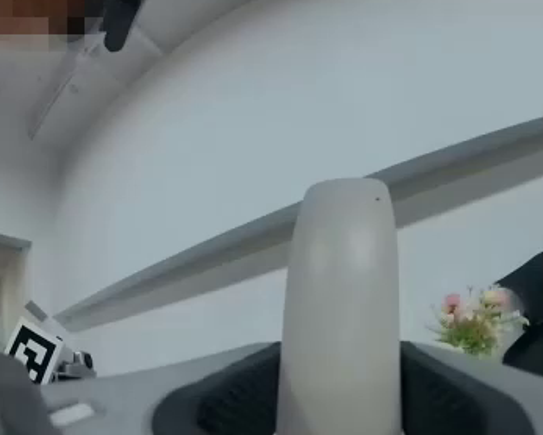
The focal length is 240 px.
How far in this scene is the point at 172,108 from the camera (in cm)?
135.5

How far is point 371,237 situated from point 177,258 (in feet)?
3.54

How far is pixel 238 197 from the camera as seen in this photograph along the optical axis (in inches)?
35.47

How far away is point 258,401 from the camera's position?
8.6cm

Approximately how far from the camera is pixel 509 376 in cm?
4.1

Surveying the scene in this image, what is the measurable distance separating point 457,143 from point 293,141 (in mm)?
563

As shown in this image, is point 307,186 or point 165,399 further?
point 307,186

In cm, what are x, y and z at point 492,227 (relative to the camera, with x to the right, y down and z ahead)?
(73.2, 2.9, 57.1)

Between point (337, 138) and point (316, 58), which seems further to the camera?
point (316, 58)

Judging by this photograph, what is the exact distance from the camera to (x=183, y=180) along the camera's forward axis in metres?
1.10

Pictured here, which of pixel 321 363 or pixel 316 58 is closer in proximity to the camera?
pixel 321 363

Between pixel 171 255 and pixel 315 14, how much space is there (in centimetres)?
137.4

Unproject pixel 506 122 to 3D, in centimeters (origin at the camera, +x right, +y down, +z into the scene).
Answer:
(71.9, -32.6, 48.6)

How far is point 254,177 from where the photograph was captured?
2.923 ft

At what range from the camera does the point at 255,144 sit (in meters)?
0.94

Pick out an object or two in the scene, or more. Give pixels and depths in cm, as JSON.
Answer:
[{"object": "handset", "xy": [337, 376], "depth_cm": 8.0}]

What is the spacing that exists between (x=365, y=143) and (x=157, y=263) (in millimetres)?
995

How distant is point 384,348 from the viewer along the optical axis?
82 mm
